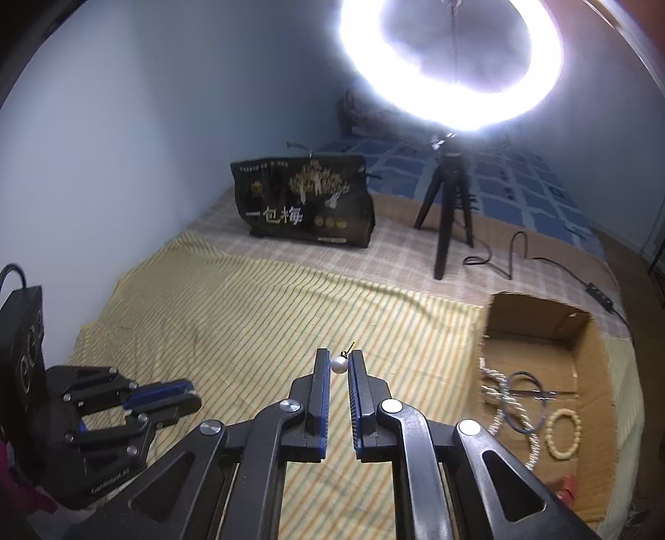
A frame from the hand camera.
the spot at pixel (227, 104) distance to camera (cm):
49.2
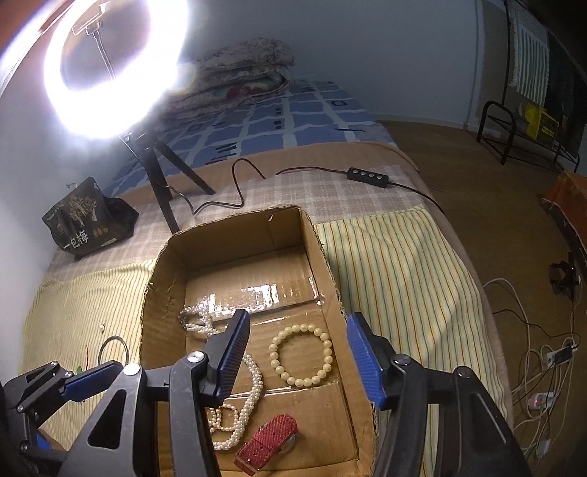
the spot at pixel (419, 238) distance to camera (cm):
25.3
